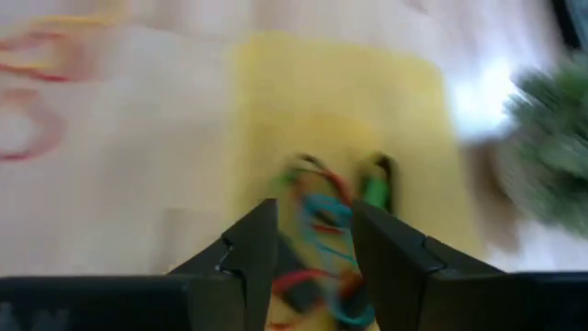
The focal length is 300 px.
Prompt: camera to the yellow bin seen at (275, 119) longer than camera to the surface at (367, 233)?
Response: Yes.

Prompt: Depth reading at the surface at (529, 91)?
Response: 8.1 inches.

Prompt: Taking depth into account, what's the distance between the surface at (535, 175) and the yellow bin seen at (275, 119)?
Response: 7.0 inches.

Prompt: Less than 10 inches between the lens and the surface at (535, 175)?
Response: Yes.

